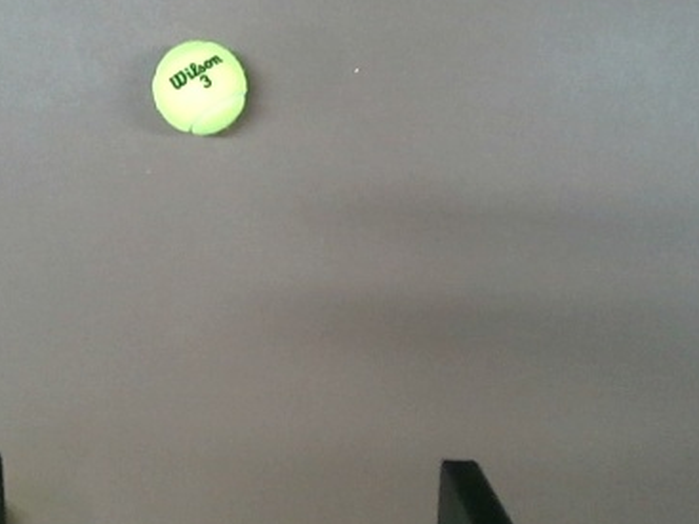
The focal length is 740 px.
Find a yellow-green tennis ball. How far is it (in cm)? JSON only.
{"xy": [200, 79], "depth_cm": 52.4}
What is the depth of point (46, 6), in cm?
57.4
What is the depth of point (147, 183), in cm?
59.6
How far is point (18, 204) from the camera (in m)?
0.60
